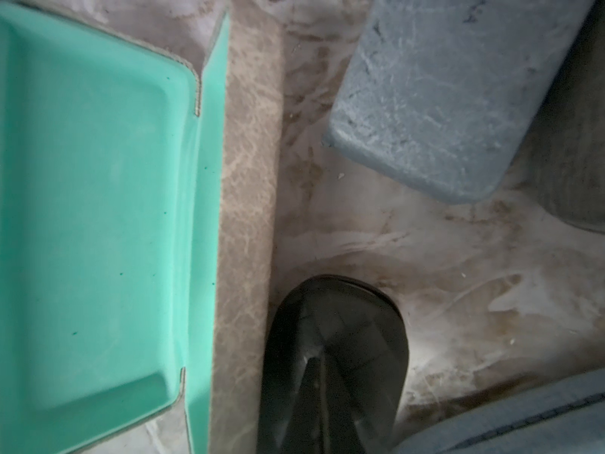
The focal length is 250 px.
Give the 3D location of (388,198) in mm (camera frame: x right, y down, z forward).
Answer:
(42, -13, 122)

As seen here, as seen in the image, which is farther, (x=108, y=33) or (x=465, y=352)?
(x=465, y=352)

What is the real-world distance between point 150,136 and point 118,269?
59 millimetres

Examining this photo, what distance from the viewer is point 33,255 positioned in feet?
0.347

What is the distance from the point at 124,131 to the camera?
0.114 meters

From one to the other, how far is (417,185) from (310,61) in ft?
0.245

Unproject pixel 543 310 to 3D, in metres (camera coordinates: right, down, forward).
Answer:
(0.118, 0.038, 0.116)

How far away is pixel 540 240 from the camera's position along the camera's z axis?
0.113 meters

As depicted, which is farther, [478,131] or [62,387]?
[62,387]

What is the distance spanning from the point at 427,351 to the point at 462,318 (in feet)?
0.078

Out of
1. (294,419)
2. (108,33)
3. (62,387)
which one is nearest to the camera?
(294,419)

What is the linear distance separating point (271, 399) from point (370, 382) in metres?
0.043

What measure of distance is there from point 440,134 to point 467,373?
114 millimetres

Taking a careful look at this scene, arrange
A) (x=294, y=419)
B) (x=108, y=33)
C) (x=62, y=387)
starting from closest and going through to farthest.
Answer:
1. (x=294, y=419)
2. (x=108, y=33)
3. (x=62, y=387)

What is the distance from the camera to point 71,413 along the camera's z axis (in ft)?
0.401

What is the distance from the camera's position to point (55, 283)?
4.41 inches

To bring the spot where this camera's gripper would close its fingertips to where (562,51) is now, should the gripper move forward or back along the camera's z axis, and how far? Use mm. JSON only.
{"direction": "back", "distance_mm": 20}

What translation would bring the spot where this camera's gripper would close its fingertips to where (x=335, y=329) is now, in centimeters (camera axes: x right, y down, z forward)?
(0.5, -1.3, 0.5)

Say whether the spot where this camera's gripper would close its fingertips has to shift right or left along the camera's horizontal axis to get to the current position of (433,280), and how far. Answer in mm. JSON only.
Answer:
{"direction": "right", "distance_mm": 58}

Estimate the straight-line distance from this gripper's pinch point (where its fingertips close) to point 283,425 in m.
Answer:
0.030

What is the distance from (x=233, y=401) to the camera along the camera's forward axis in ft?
0.267

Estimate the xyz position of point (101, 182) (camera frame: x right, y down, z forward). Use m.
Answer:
(-0.083, -0.017, 0.113)

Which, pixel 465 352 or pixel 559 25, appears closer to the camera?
pixel 559 25

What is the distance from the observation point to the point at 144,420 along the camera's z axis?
13.1 cm

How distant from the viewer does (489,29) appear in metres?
0.078

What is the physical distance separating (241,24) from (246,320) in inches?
2.98

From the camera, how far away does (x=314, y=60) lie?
0.120m
